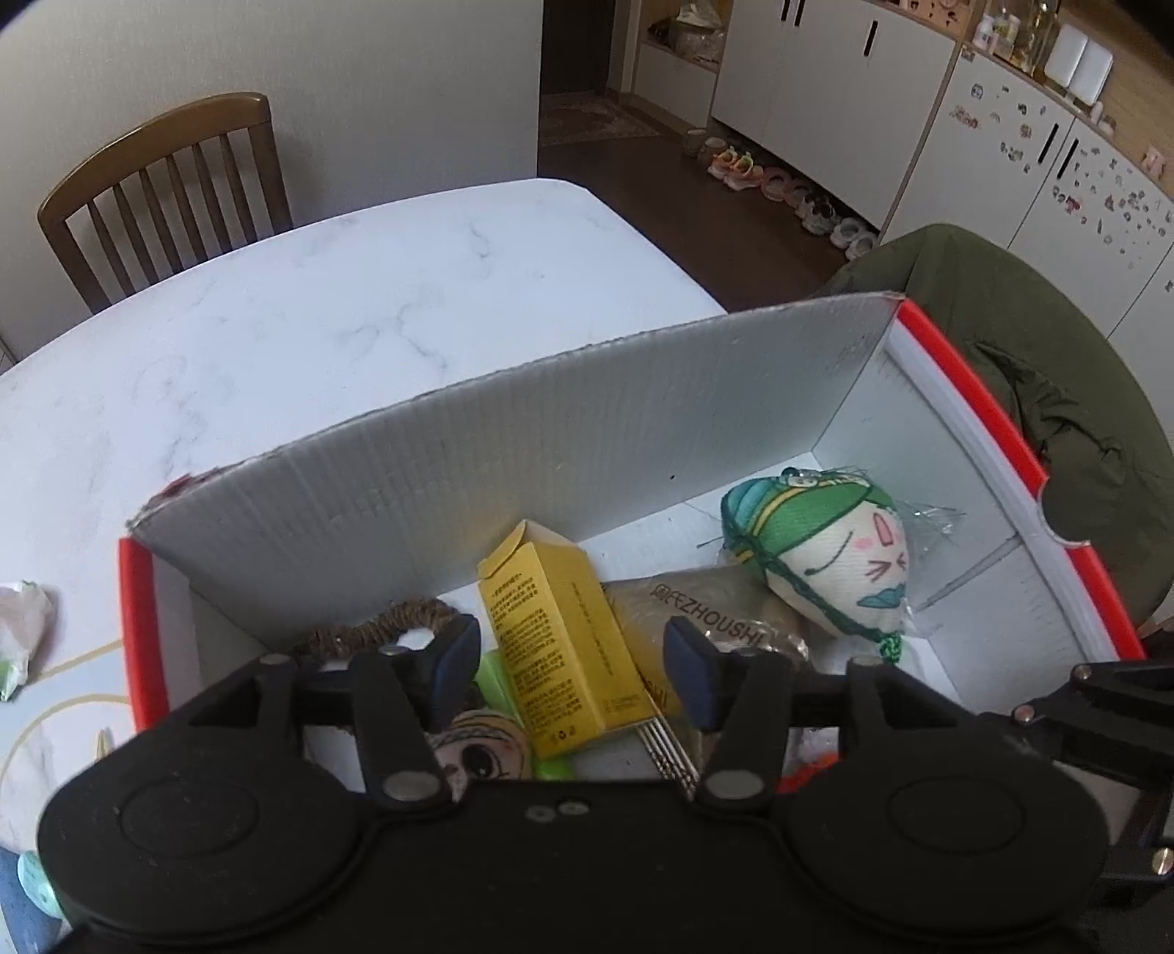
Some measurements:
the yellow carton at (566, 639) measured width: 43 mm
